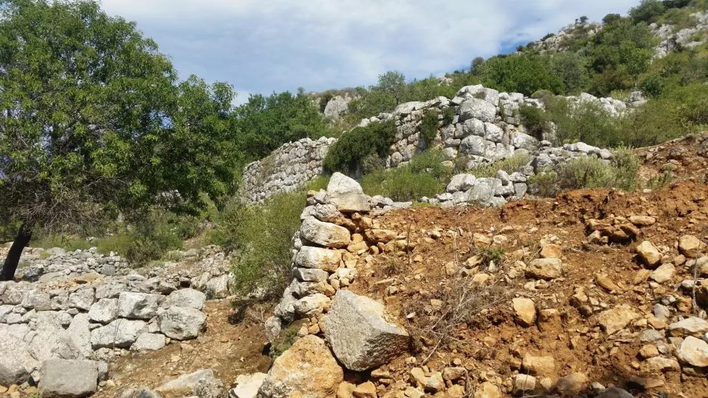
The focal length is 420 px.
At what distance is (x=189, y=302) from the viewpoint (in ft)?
23.6

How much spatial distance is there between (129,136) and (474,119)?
358 inches

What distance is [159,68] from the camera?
1048cm

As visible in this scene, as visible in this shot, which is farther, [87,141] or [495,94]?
[495,94]

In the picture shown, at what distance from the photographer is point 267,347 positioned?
5785 millimetres

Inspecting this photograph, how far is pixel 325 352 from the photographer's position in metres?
4.05

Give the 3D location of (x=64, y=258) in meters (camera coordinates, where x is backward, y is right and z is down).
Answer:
(-14.00, -9.57, 1.98)

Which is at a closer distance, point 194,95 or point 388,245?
point 388,245

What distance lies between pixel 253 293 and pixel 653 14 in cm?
4524

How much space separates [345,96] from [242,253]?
36.0 m

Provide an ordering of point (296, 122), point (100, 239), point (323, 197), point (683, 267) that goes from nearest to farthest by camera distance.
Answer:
1. point (683, 267)
2. point (323, 197)
3. point (100, 239)
4. point (296, 122)

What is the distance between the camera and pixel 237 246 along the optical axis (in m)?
11.7

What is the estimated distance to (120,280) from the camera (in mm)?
8273

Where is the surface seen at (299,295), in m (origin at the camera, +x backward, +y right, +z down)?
(-5.28, -0.68, 1.20)

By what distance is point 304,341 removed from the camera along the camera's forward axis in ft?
13.7

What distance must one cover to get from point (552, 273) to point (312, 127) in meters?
23.6

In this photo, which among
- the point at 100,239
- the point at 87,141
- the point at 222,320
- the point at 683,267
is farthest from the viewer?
the point at 100,239

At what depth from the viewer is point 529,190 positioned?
7.01 metres

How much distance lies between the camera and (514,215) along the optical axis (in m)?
5.09

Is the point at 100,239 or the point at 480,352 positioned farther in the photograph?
the point at 100,239

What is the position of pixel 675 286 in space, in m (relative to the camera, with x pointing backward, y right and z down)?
(-3.32, 2.52, 0.69)

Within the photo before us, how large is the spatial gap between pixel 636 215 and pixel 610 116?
8.53 meters

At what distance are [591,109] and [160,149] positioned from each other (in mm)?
11307
